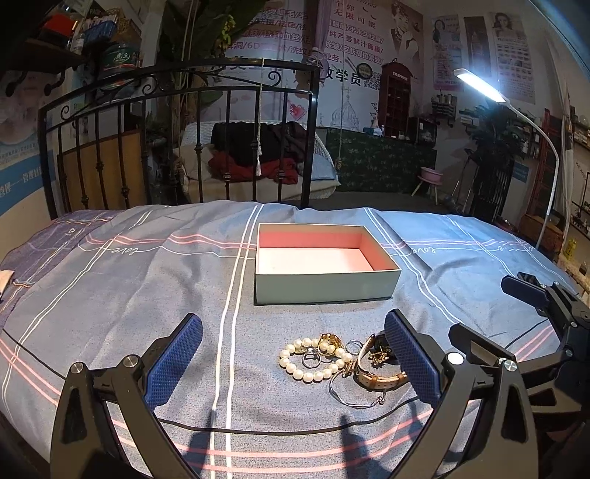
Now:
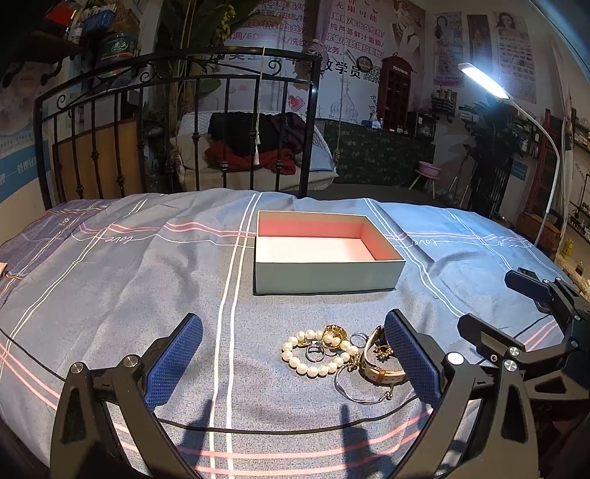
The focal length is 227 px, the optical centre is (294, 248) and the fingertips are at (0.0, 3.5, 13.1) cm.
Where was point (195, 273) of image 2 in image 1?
[199, 284]
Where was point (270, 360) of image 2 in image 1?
[268, 366]
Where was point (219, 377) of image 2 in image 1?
[220, 382]
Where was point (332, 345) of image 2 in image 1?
[328, 352]
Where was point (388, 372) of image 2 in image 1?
[381, 378]
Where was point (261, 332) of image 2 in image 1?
[261, 340]
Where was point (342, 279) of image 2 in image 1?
[338, 289]
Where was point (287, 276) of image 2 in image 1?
[285, 287]
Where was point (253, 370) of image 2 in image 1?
[252, 376]
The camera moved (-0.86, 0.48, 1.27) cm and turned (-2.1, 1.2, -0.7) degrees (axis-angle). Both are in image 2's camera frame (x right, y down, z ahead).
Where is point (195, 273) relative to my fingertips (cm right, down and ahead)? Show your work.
In image 1: (199, 284)
Lens distortion: small
Corrected for the turn = (199, 284) rotated by (2.1, -1.2, 0.7) degrees = (193, 275)
Parallax in x = 193 - 195 = -2 px, too small to triangulate
Depth ≈ 28.0 cm
Right of the camera ≈ -13.1 cm
Down from the camera ≈ 3.4 cm
From the fingertips = (right, down, depth) - fingertips = (-13.1, 3.4, 28.0) - (0.0, 3.5, 13.1) = (-13.1, -0.1, 14.9) cm
Between the fingers? no
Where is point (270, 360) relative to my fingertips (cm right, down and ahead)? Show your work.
In image 1: (268, 366)
Lens distortion: too large to triangulate
Depth ≈ 18.7 cm
Right of the camera ≈ -2.2 cm
Down from the camera ≈ 10.1 cm
From the fingertips = (right, down, depth) - fingertips = (-2.2, 10.1, 18.7) - (0.0, 3.5, 13.1) = (-2.2, 6.6, 5.6) cm
Between the fingers? no
